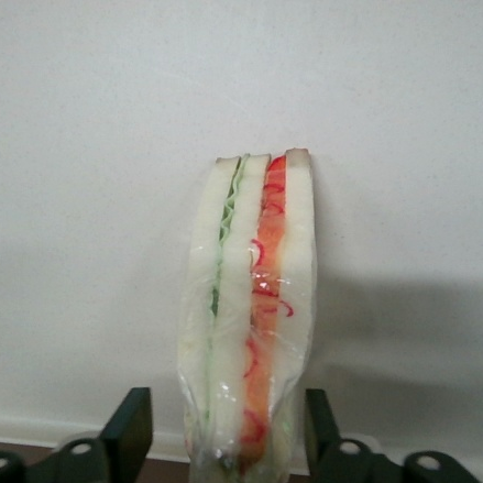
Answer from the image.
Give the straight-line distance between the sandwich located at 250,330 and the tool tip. Something like 0.034 metres.
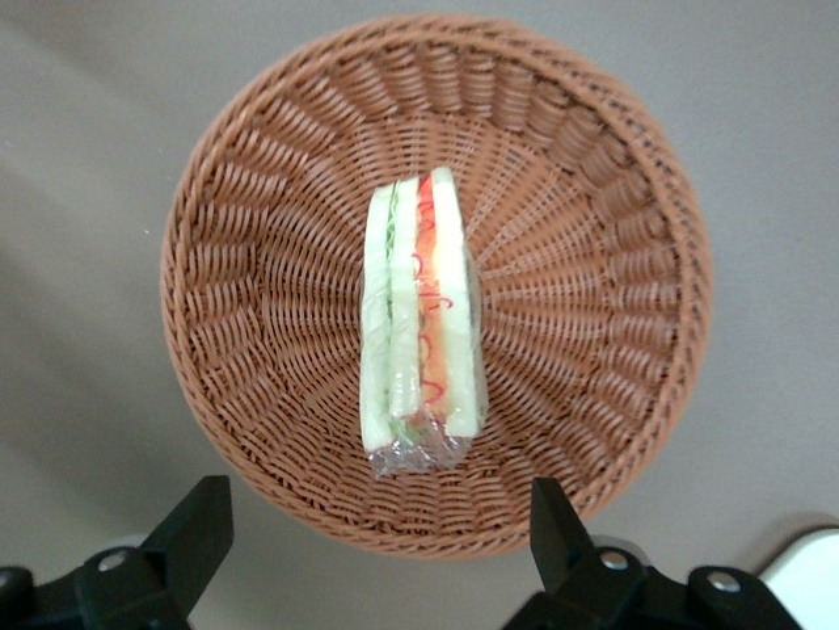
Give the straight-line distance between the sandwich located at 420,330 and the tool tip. Something like 0.077 metres.
